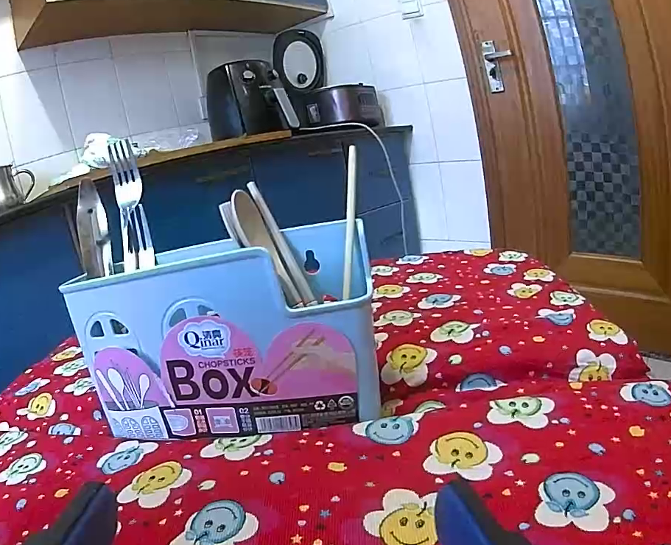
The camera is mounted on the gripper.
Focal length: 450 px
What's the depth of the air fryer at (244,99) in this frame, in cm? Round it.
129
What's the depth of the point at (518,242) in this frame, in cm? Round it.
148
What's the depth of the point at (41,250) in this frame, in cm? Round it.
68
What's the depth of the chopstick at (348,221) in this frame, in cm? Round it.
28
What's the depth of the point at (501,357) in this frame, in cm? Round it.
29
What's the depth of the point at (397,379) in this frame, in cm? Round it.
30
